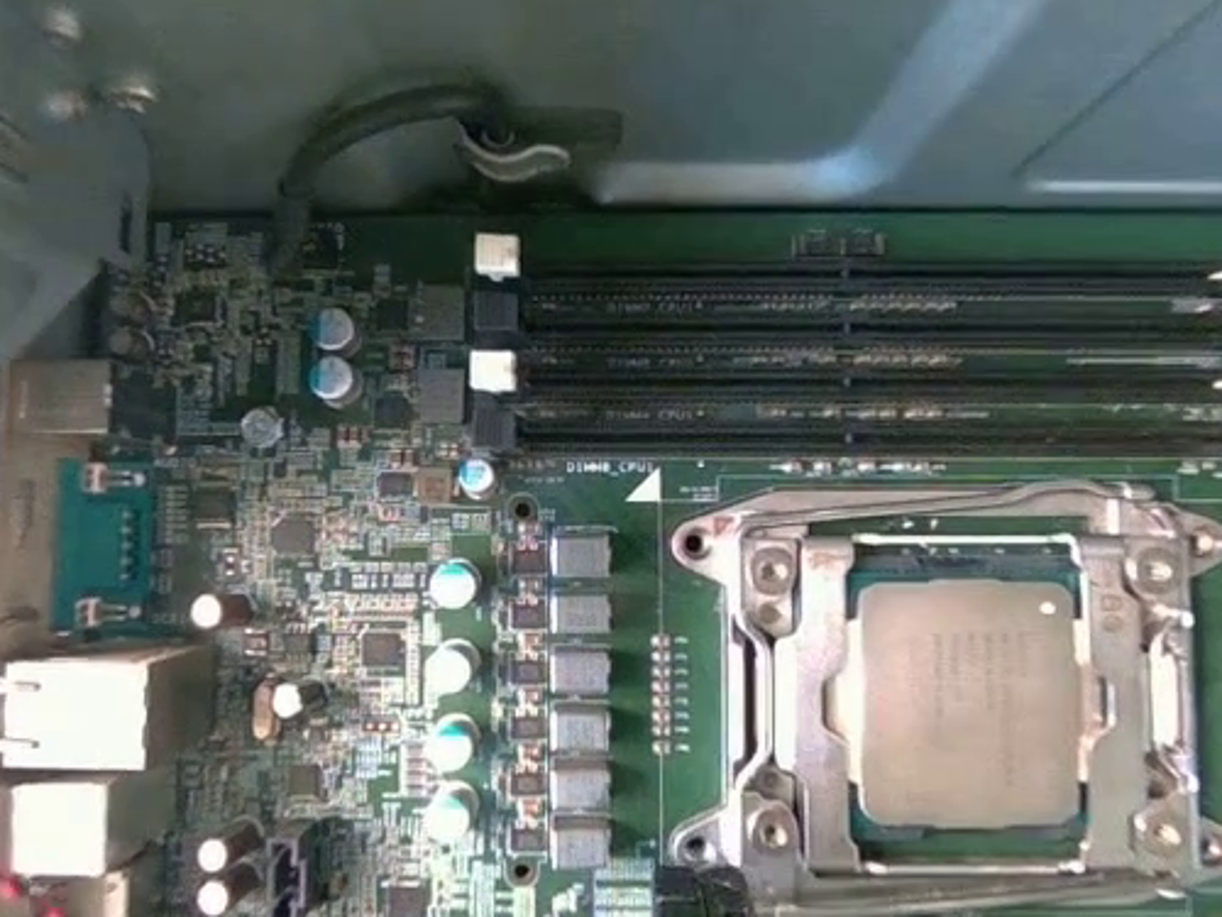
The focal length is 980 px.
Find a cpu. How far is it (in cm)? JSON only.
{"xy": [969, 703], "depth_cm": 16.9}
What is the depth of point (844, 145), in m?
0.164
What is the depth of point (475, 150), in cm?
16.0
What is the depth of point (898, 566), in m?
0.175
